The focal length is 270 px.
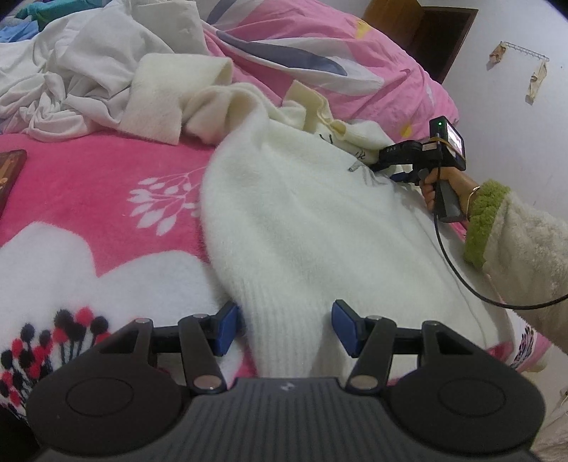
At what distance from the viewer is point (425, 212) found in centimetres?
39.8

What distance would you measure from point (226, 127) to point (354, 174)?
19.3cm

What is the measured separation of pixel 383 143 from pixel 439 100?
22.64 inches

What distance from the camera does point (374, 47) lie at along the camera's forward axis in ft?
1.537

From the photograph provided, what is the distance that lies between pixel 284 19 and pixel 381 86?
25.0 cm

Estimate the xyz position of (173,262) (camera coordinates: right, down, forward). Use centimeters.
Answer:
(-7.1, 1.1, 15.7)

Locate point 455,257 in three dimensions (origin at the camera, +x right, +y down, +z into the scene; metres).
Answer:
(0.254, 0.020, 0.337)

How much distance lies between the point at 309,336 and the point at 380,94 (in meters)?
0.562

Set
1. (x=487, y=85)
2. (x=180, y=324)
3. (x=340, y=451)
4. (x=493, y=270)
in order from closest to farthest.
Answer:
(x=340, y=451), (x=180, y=324), (x=493, y=270), (x=487, y=85)

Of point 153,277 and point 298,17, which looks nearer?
point 153,277

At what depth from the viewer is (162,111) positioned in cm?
26.6

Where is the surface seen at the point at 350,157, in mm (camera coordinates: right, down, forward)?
(104, -138, 397)

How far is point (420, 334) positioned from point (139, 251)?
16.1 cm

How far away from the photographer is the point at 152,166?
228 millimetres

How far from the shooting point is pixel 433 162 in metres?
0.372

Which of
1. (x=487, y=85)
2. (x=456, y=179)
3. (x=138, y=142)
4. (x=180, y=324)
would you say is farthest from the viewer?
(x=487, y=85)

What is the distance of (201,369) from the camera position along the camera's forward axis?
0.067m

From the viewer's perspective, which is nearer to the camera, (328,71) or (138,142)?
(138,142)

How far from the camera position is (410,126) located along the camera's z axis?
61.5 cm

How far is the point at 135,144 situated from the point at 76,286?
0.644 ft

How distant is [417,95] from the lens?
0.590m

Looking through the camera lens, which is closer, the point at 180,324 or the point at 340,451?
the point at 340,451

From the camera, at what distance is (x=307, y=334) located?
136mm
